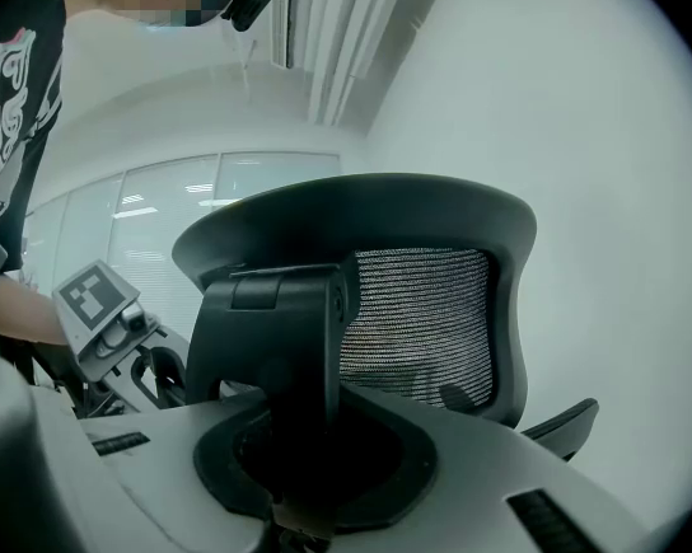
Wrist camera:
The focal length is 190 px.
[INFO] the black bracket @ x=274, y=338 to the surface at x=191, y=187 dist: 1.9m
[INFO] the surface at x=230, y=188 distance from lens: 1.3m
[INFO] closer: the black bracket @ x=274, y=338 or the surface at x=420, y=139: the black bracket @ x=274, y=338
